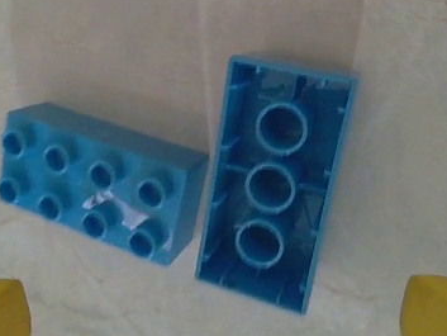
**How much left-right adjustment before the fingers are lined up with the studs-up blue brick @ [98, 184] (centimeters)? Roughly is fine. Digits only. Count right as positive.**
-3

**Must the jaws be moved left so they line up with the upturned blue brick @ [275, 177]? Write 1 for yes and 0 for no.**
0

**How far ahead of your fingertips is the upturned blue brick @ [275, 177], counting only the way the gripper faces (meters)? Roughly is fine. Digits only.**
0.04

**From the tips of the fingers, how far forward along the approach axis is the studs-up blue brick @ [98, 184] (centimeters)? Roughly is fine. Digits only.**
5

